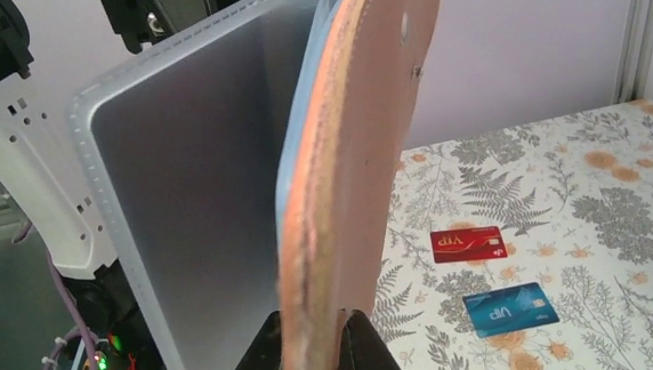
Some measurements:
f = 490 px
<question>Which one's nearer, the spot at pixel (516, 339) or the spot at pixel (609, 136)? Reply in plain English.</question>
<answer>Comparing the spot at pixel (516, 339) and the spot at pixel (609, 136), the smaller distance from the camera belongs to the spot at pixel (516, 339).</answer>
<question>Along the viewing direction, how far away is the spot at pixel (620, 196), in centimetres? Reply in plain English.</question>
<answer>The photo places the spot at pixel (620, 196) at a depth of 63.0 cm.</answer>
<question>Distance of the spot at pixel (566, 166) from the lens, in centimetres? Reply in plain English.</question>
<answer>The photo places the spot at pixel (566, 166) at a depth of 69.3 cm.</answer>
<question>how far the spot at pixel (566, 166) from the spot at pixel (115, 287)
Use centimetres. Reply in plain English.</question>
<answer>Straight-line distance, the spot at pixel (566, 166) to the spot at pixel (115, 287): 59.8 cm.</answer>
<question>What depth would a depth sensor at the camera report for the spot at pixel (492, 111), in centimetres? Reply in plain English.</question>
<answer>The spot at pixel (492, 111) appears at a camera distance of 81.2 cm.</answer>
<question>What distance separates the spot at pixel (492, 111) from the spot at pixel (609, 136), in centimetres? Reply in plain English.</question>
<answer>Between the spot at pixel (492, 111) and the spot at pixel (609, 136), the distance is 17.3 cm.</answer>
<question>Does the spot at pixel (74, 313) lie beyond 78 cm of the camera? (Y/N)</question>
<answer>N</answer>
